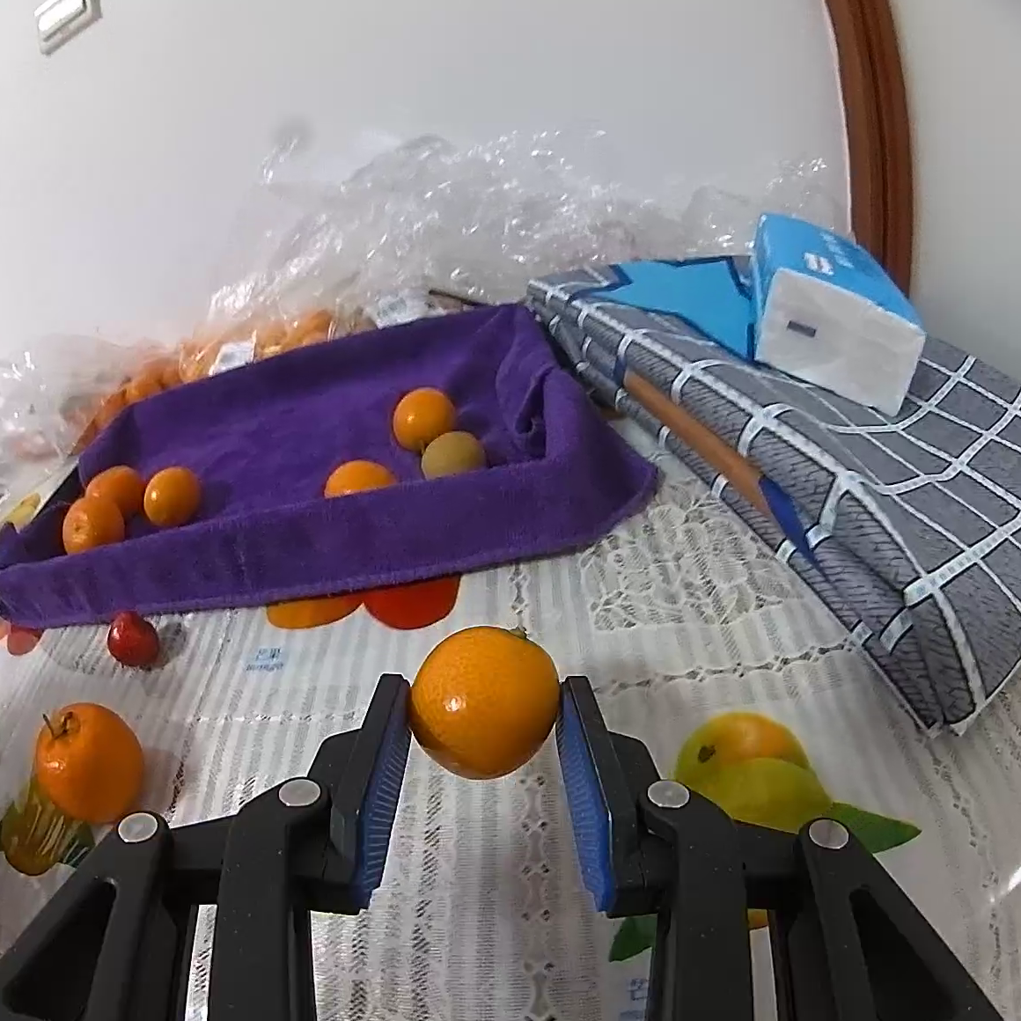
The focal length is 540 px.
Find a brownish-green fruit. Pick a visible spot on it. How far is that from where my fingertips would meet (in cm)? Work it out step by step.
Where the fingertips would meet: at (487, 703), depth ≈ 12.9 cm
Brownish-green fruit: at (453, 453), depth ≈ 22.7 cm
Ahead = object depth - fingertip depth = 22.7 - 12.9 = 9.8 cm
Right of the fingertips ≈ -1.4 cm
Down from the fingertips ≈ -7.9 cm
Straight-line distance = √(ahead² + right² + down²) = √(9.8² + (-1.4)² + (-7.9)²) = 12.7 cm
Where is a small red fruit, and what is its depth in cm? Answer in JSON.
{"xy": [134, 640], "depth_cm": 19.2}
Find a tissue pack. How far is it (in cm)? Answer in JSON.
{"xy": [826, 315], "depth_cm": 20.5}
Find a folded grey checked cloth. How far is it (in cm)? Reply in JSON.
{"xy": [914, 500], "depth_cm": 15.5}
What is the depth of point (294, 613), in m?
0.210
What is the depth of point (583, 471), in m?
0.197
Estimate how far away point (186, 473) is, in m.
0.268
